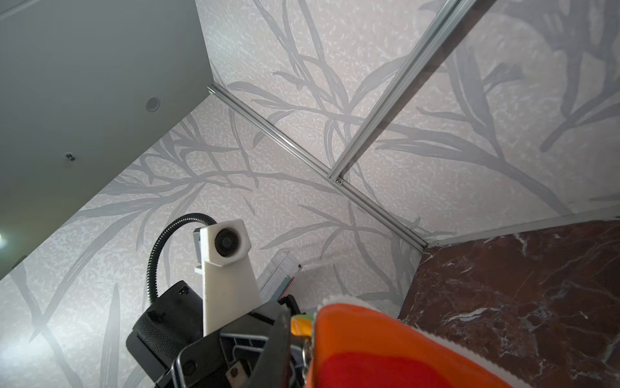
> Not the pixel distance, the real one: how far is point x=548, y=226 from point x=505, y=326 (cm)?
20.3cm
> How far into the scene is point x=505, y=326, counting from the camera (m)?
0.381m
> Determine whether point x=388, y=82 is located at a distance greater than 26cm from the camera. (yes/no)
Yes
